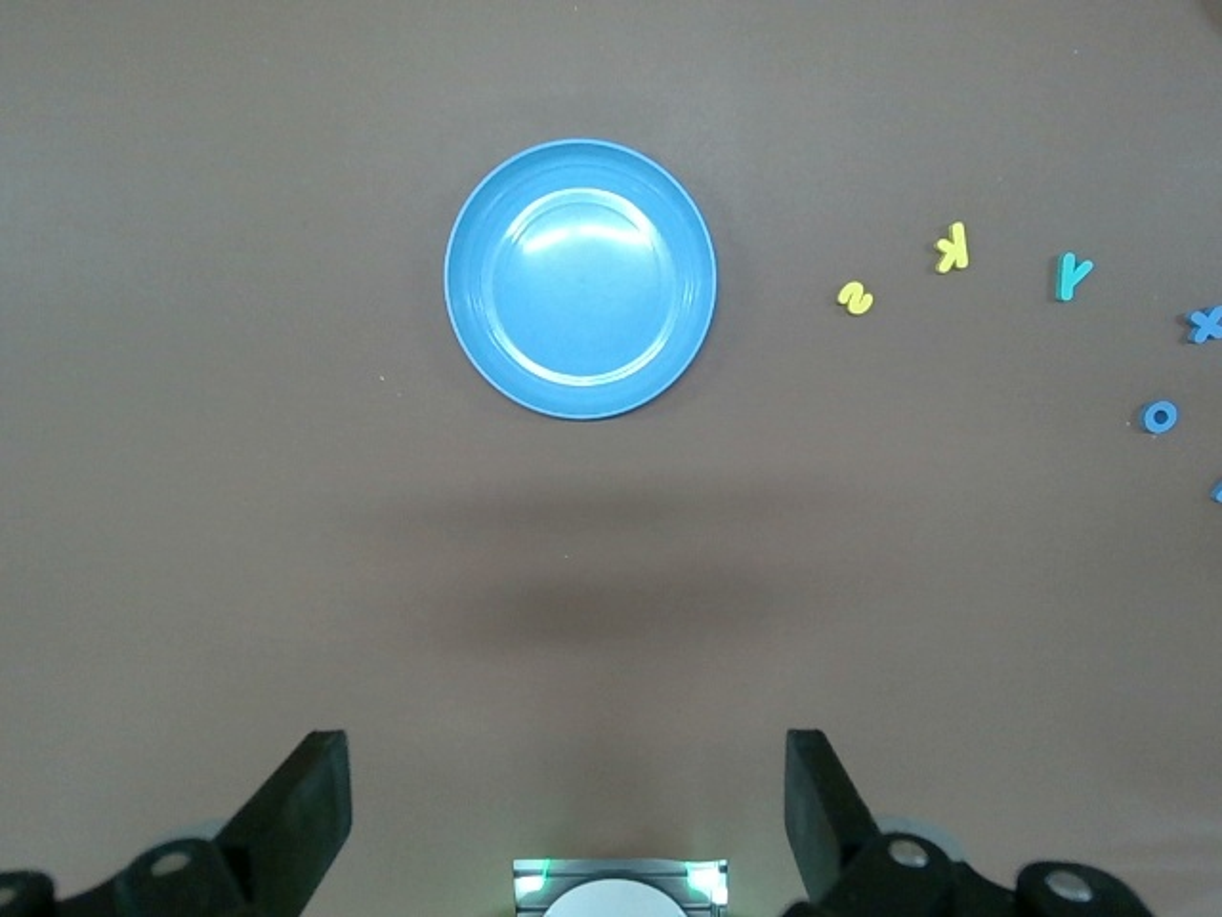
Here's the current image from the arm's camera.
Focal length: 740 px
<question>The blue plate — how wide is it in reality?
a: 11 centimeters
b: 7 centimeters
c: 34 centimeters
d: 20 centimeters</question>
<answer>d</answer>
<question>Estimate the camera's range to the blue plate.
a: 55 centimeters
b: 114 centimeters</question>
<answer>a</answer>
